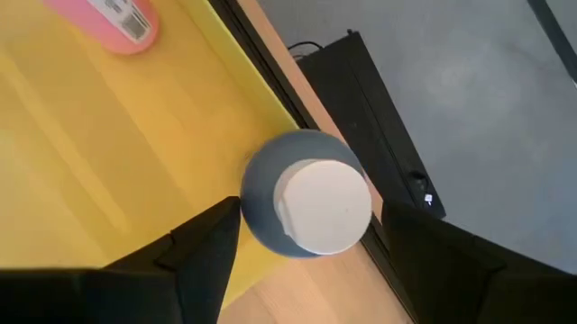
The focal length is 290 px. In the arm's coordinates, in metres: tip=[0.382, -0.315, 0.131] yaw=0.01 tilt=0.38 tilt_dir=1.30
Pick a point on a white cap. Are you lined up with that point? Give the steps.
White cap: at (321, 189)
Going straight down, the gripper lands at: (315, 209)
Error right in the image ~ -0.004 m
Error up in the image ~ 0.010 m
Image right, in the arm's axes = (cos(yaw), sin(yaw)) = (cos(0.01), sin(0.01)) = (1.000, 0.010)
Image up, in the arm's axes = (-sin(yaw), cos(yaw)) = (-0.010, 1.000)
Move = error right * image right + error up * image up = -0.004 * (1.000, 0.010) + 0.010 * (-0.010, 1.000) = (-0.004, 0.010) m
Goal = tip + move = (0.382, -0.315) + (-0.004, 0.010) = (0.378, -0.305) m
Distance to move = sqrt((-0.004)**2 + 0.010**2) = 0.011 m
Lined up (within 0.02 m)? 0.011 < 0.02, so yes
